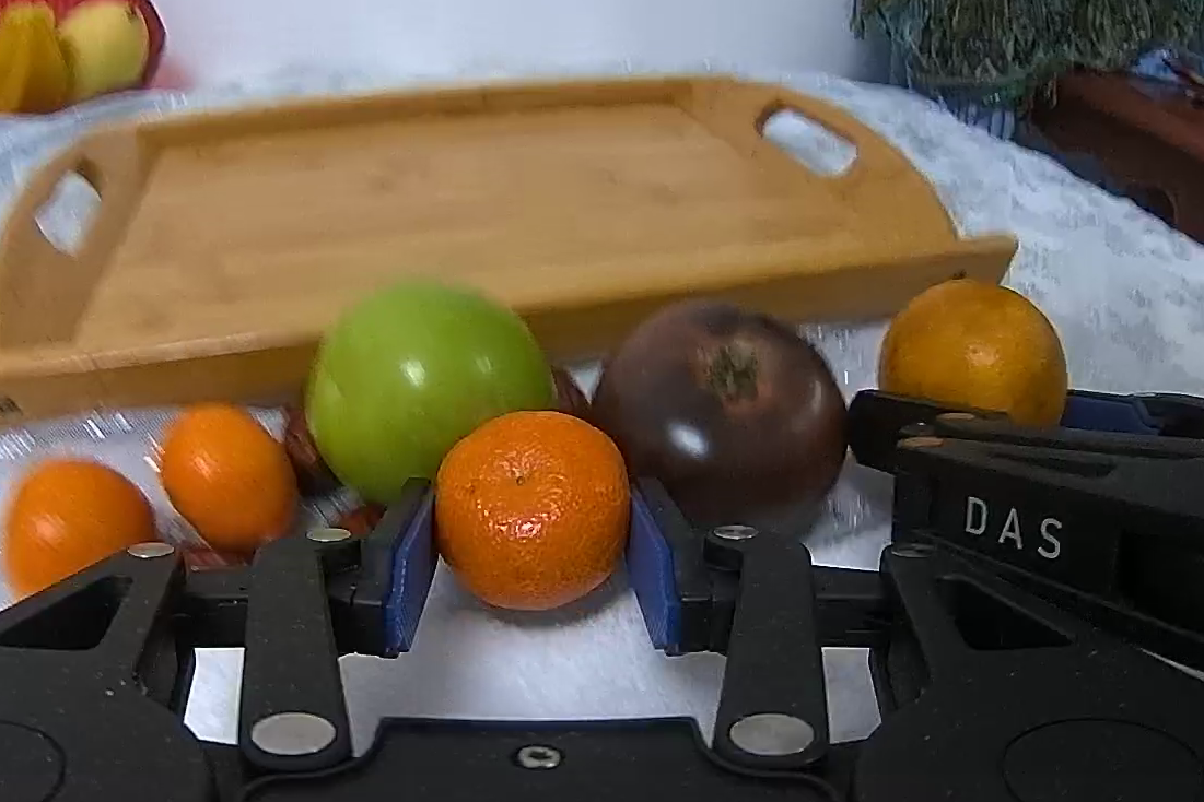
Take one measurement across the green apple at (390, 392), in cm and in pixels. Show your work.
Physical span ~ 5.6 cm
Edges: (314, 438), (516, 317)
Span in pixels = sqrt((516 - 314)**2 + (438 - 317)**2) = 235 px
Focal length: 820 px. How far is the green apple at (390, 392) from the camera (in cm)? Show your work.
Depth = focal length * physical span / span in pixels = 820 * 5.6 / 235 = 19.5 cm
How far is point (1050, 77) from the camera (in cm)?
68.3
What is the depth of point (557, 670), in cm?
15.2
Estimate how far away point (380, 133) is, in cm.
43.0
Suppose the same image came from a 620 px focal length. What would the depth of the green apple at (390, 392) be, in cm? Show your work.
Depth = focal length * physical span / span in pixels = 620 * 5.6 / 235 = 14.8 cm
